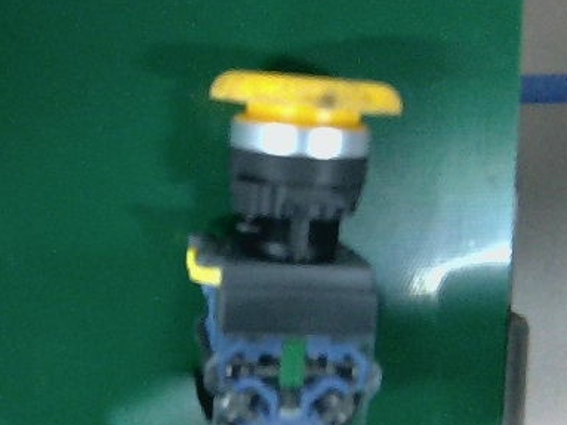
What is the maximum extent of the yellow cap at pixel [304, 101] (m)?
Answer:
0.043
